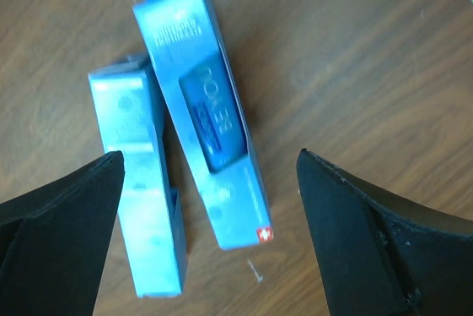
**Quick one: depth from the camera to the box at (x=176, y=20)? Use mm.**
From the viewpoint of this photo, the box at (x=176, y=20) is 168 millimeters away.

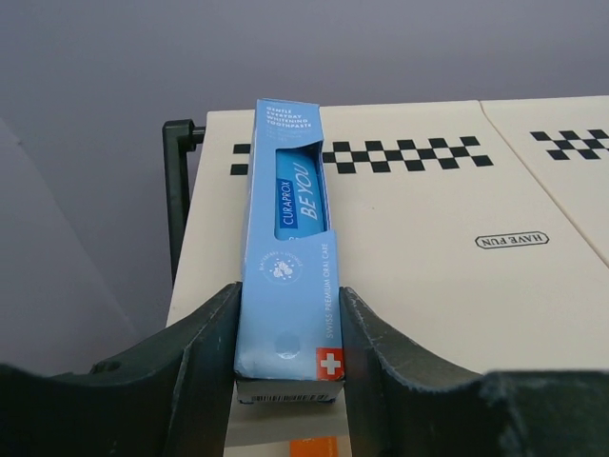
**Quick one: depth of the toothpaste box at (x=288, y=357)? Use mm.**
From the viewpoint of this photo, the toothpaste box at (x=288, y=357) is 125 millimeters away.

